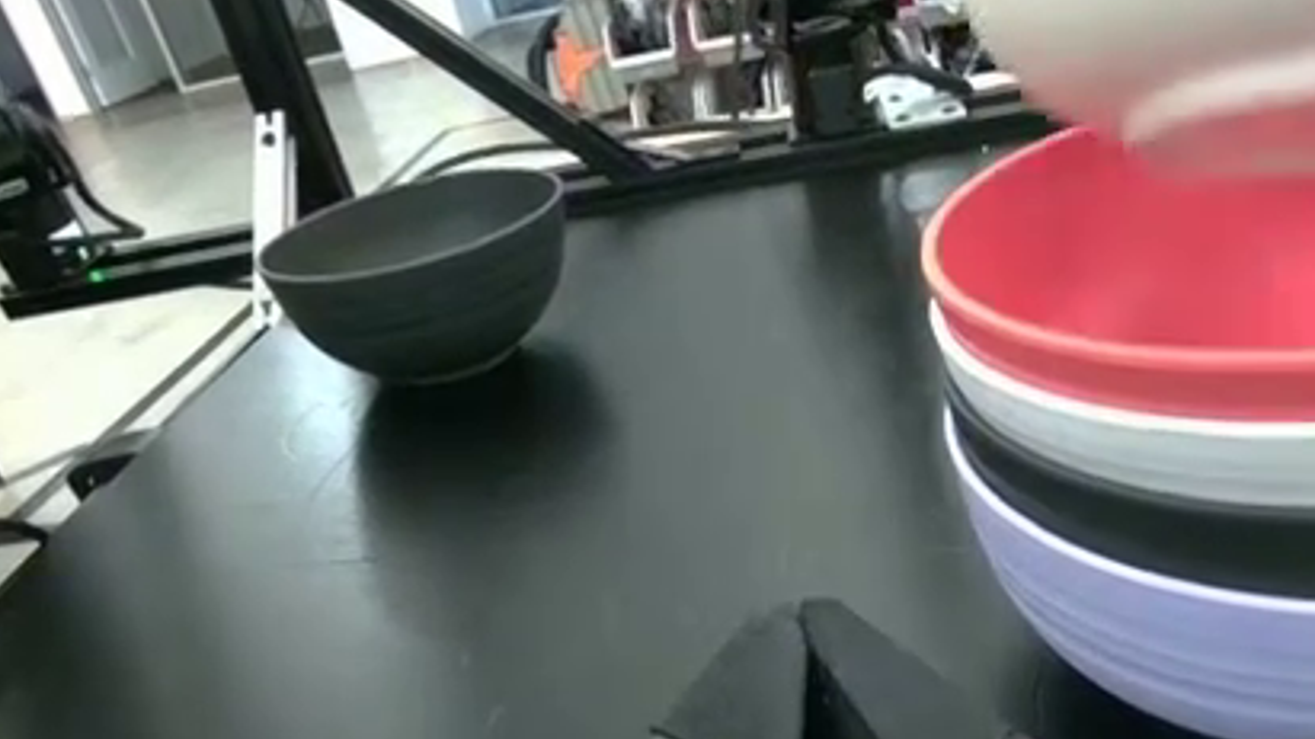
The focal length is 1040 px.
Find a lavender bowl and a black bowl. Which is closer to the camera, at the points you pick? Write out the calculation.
Lavender bowl: at (1287, 673), depth ≈ 17.8 cm
Black bowl: at (414, 273), depth ≈ 42.0 cm
Depths: 17.8 < 42.0
Closer to the camera: lavender bowl
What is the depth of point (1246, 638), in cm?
17.6
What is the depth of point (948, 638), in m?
0.28
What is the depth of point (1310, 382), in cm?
14.9
